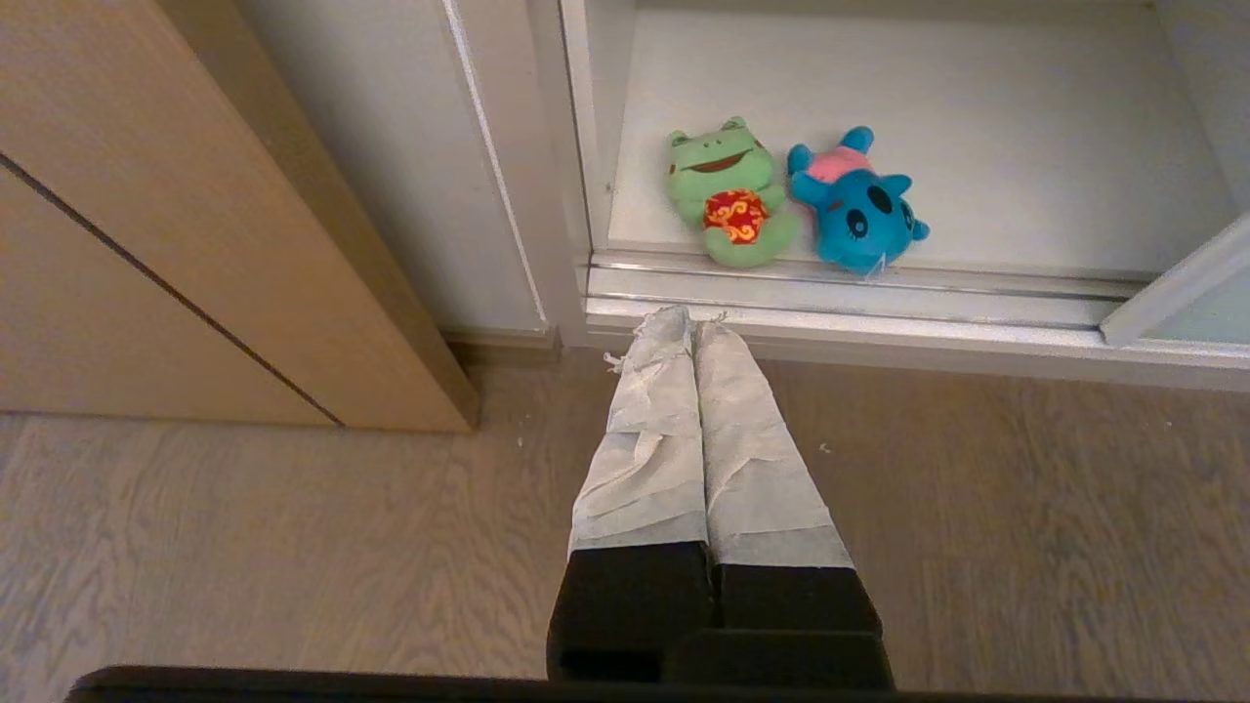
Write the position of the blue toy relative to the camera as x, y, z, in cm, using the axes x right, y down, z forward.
(26.3, -13.9, 67.9)

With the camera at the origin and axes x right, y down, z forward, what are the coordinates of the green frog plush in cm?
(11.4, -18.2, 71.7)

